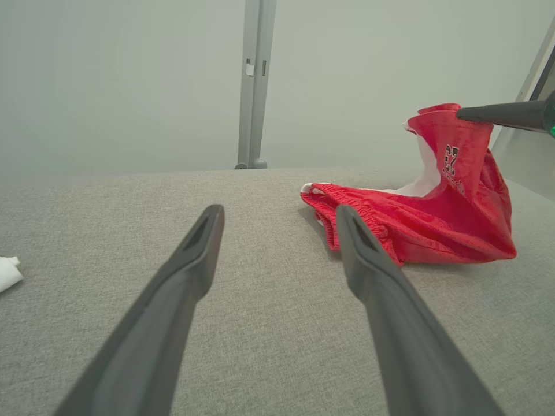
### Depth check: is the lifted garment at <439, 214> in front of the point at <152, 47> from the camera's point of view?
Yes.

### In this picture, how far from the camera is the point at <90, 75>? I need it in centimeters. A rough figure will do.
56

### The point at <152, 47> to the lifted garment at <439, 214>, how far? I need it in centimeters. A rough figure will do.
62

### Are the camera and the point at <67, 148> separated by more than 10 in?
Yes.

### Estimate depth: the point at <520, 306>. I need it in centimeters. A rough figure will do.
27

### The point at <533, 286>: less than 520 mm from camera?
Yes.

